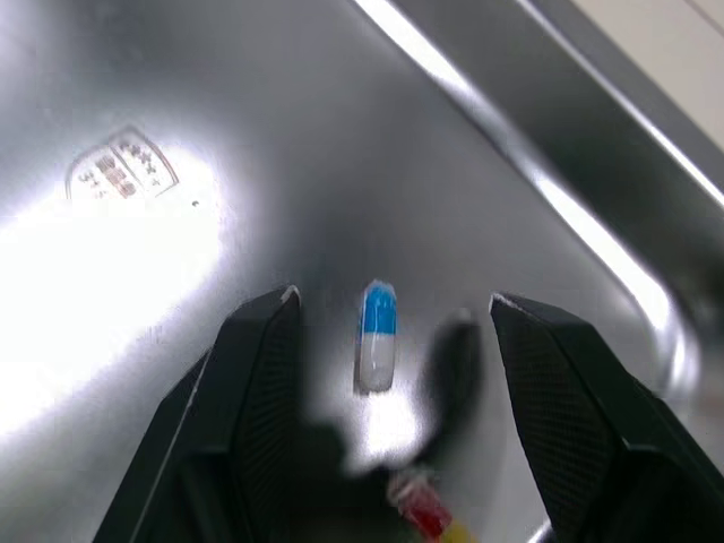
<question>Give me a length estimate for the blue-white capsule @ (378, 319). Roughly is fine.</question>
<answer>Roughly 28 millimetres.</answer>
